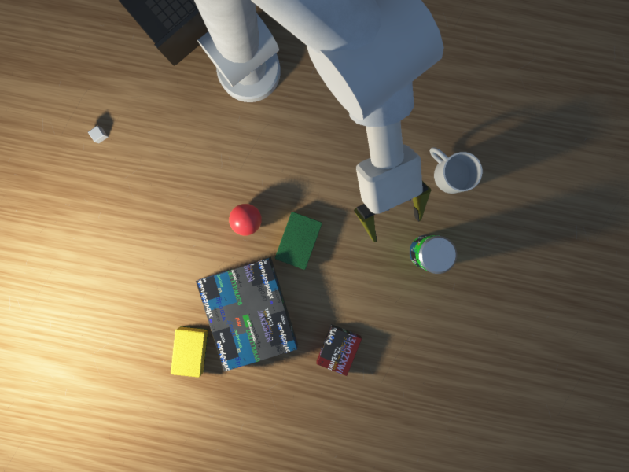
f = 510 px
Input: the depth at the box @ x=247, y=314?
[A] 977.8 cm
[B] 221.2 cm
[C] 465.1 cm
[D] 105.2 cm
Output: [D]
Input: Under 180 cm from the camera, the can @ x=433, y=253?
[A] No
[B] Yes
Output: [B]
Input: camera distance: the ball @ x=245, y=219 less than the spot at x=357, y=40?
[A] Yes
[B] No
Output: [B]
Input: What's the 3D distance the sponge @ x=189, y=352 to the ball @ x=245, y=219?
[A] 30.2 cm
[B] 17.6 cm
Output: [A]
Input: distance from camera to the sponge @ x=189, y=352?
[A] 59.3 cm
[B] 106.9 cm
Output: [B]
